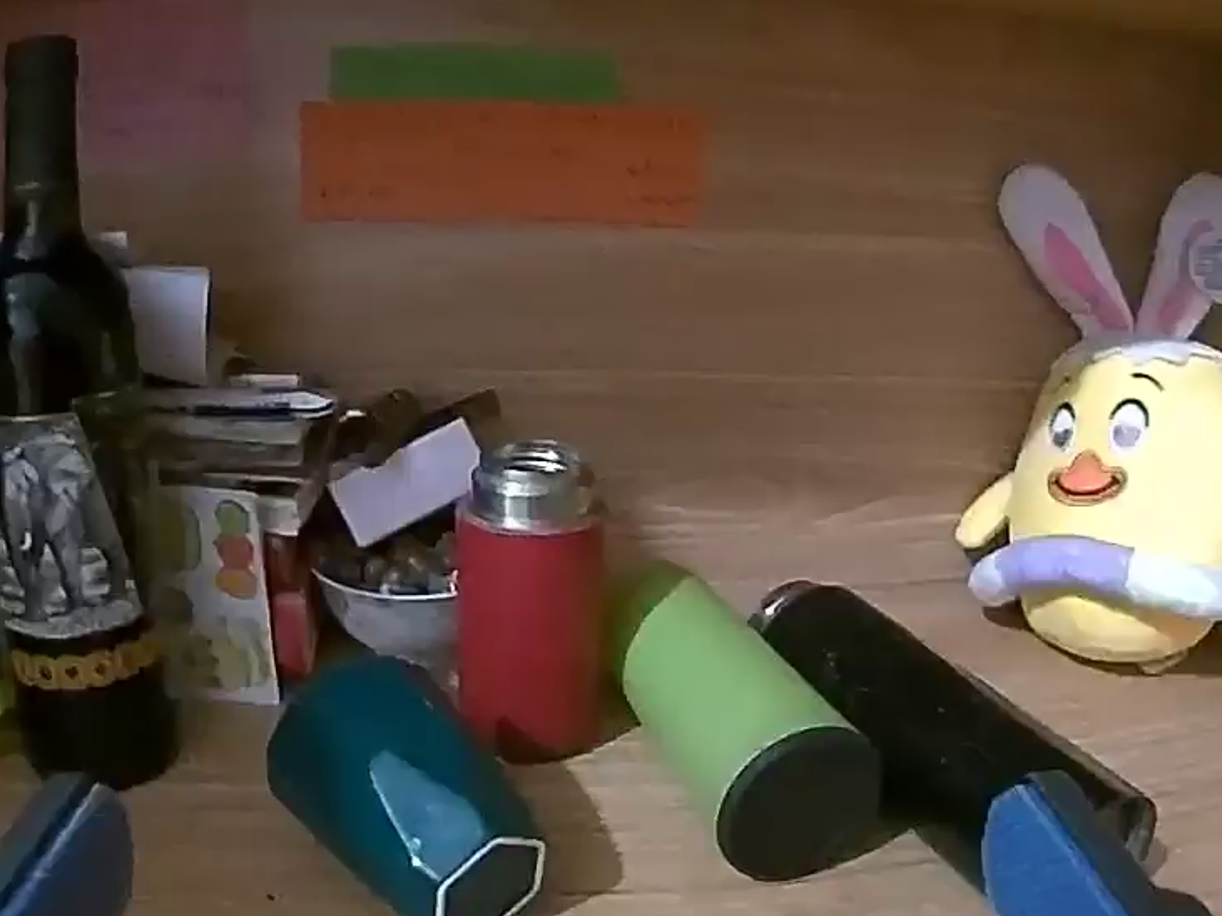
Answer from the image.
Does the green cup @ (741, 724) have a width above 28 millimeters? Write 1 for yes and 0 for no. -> 1
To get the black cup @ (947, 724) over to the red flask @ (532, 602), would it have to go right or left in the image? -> left
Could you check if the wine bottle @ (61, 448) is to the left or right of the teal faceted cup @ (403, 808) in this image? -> left
